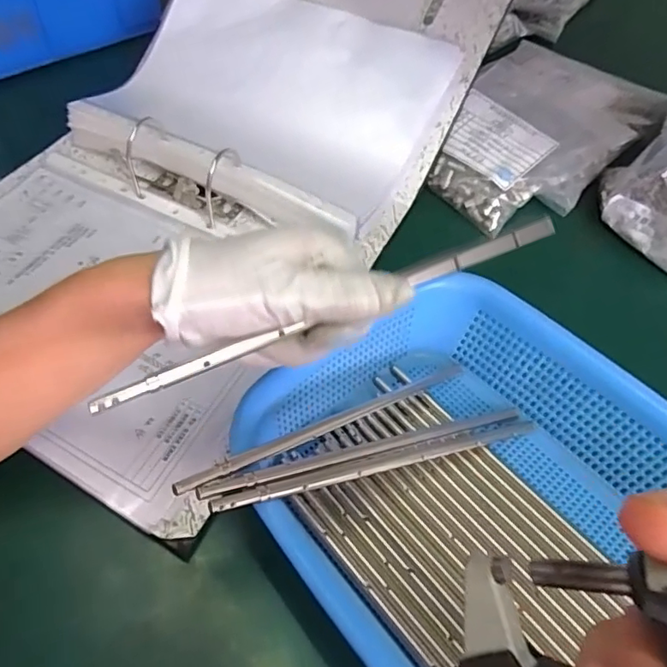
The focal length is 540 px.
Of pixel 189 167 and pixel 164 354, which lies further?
pixel 189 167

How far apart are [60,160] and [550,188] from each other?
452 mm

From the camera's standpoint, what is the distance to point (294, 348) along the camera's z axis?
9.54 inches

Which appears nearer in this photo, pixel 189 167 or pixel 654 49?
pixel 189 167

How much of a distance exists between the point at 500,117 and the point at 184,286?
406 millimetres

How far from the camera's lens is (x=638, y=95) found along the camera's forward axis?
56.6cm

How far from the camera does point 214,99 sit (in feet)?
1.70

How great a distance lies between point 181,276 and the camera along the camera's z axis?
21.9 centimetres

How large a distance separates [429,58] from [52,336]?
42.4 centimetres

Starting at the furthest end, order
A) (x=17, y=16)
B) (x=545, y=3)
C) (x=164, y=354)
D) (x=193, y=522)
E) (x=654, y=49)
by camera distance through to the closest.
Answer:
(x=654, y=49), (x=545, y=3), (x=17, y=16), (x=164, y=354), (x=193, y=522)

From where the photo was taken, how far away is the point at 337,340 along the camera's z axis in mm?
244

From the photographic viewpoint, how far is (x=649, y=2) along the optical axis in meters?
0.78

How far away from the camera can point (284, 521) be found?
0.27 m

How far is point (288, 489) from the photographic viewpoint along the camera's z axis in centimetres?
26.6

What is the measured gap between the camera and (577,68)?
0.57 meters

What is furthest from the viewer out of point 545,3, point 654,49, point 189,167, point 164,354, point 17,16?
point 654,49

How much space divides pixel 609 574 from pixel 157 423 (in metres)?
0.28

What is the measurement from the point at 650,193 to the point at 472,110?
0.17 metres

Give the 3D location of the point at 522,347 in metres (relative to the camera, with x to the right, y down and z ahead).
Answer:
(0.117, 0.008, 0.363)

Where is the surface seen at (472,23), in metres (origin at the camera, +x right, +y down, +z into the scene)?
(0.127, -0.291, 0.515)

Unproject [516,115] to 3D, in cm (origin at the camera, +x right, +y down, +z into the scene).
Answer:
(16.5, -20.2, 51.4)

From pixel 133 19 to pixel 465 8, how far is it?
14.96 inches

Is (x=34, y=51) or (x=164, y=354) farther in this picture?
(x=34, y=51)
